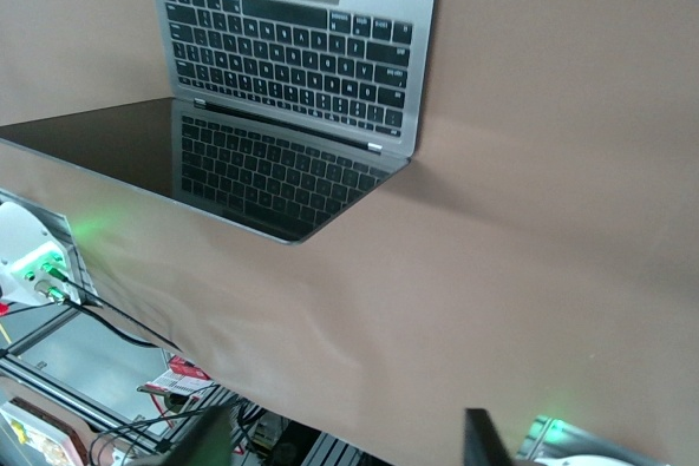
<question>how far till the fingertips are even with the laptop at (298, 69)
(Unit: mm) Digits only.</question>
<answer>307</answer>
<question>Looking down from my wrist, is the laptop at (298, 69) off to my left? Answer yes or no.</question>
<answer>Yes.</answer>
